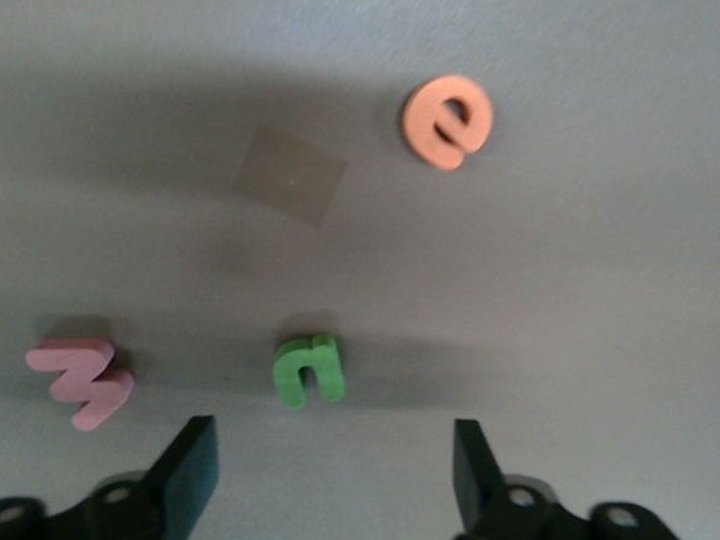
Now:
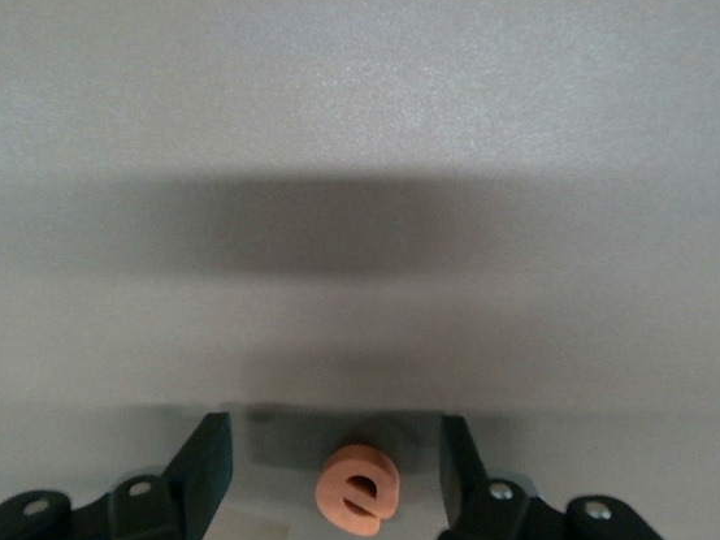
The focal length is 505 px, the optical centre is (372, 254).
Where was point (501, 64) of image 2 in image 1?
out of view
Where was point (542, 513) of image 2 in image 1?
on the gripper
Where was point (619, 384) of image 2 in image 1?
[693, 59]
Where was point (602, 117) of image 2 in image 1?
out of view
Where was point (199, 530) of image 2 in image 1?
on the gripper
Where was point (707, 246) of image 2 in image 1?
out of view
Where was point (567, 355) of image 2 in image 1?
[659, 18]
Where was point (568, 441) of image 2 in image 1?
[632, 112]
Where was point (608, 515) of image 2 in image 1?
on the gripper
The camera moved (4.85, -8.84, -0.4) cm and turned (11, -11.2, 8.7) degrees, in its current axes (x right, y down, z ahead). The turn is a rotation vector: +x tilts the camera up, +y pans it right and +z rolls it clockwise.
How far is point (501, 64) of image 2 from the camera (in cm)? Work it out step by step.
Same point in image 1: out of view, so can't triangulate
Estimated depth ≈ 13.6 cm
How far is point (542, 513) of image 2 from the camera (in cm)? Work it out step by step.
Same point in image 1: it moves with the camera, so can't triangulate
Estimated depth ≈ 11.1 cm
